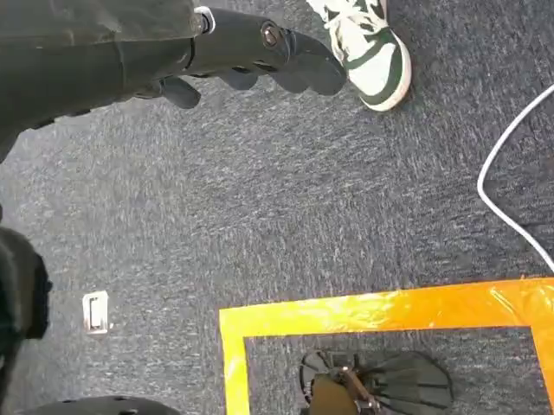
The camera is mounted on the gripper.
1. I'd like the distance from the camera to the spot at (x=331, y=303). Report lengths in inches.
25.8in
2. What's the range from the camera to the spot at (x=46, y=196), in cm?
132.5cm
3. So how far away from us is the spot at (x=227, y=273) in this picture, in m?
0.801m
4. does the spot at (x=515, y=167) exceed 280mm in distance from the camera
Yes
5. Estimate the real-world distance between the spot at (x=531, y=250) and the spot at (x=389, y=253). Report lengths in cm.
18.5cm
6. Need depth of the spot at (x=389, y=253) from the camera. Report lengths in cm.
61.9cm
